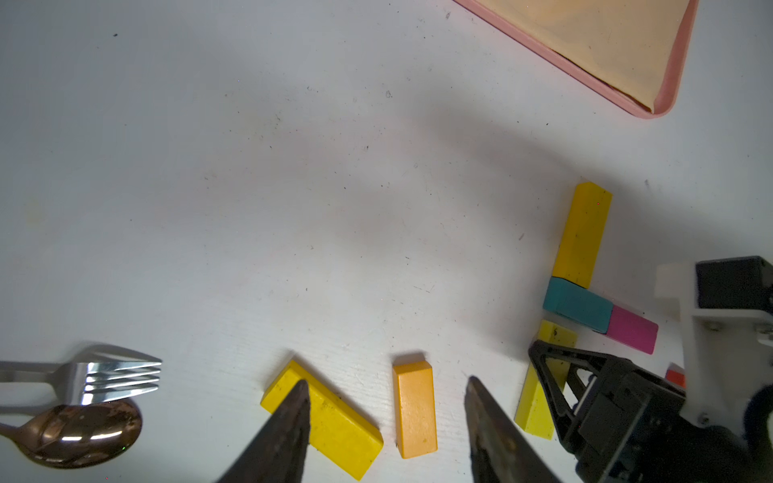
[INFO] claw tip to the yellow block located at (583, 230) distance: 24.4 cm
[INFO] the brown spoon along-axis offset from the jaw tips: 3.4 cm
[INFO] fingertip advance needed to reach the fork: 4.9 cm
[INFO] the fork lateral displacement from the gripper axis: 18.5 cm left
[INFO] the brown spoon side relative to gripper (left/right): Left
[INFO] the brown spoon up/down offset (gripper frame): 9.0 cm down
